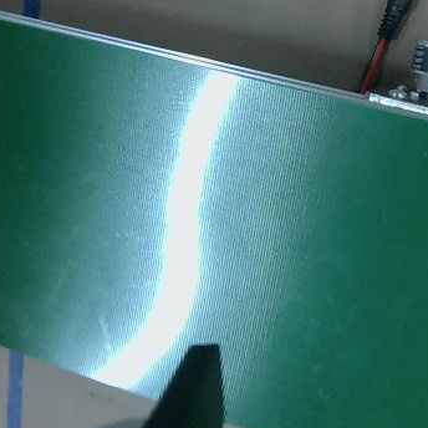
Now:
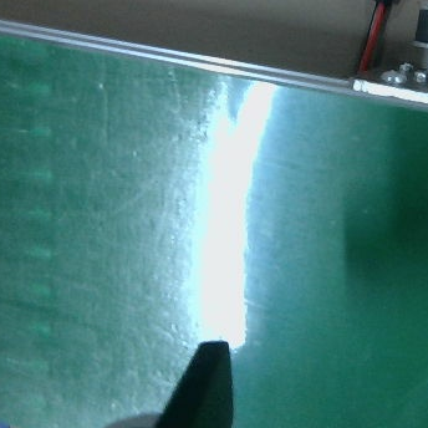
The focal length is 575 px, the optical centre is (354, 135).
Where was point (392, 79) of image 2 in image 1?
[396, 95]
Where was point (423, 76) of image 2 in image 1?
[416, 95]
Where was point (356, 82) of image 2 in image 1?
[371, 96]
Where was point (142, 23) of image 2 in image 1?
[183, 39]
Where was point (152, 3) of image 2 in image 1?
[193, 23]
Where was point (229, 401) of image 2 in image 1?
on the gripper
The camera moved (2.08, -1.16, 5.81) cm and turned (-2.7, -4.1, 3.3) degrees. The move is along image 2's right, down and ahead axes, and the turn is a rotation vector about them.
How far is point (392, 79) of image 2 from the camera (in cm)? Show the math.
Same point in image 1: (396, 95)
Lens distortion: small
With the camera's turn undone = (396, 95) rotated by (2.7, 4.1, -3.3) degrees = (435, 64)
Disparity in x = 435 - 392 = 43 px
Pixels from centre = 435 - 354 = 81 px
Depth = (focal length · move right - pixels from centre · move ahead) / disparity = (575 · 2.08 - 81 · 5.81) / 43 = (1196 - 470.61) / 43 = 725.39 / 43 = 16.9 cm
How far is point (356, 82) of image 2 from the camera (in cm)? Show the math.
Same point in image 1: (371, 96)
Lens distortion: small
With the camera's turn undone = (371, 96) rotated by (2.7, 4.1, -3.3) degrees = (409, 66)
Disparity in x = 409 - 356 = 53 px
Pixels from centre = 409 - 354 = 55 px
Depth = (focal length · move right - pixels from centre · move ahead) / disparity = (575 · 2.08 - 55 · 5.81) / 53 = (1196 - 319.55) / 53 = 876.45 / 53 = 16.5 cm
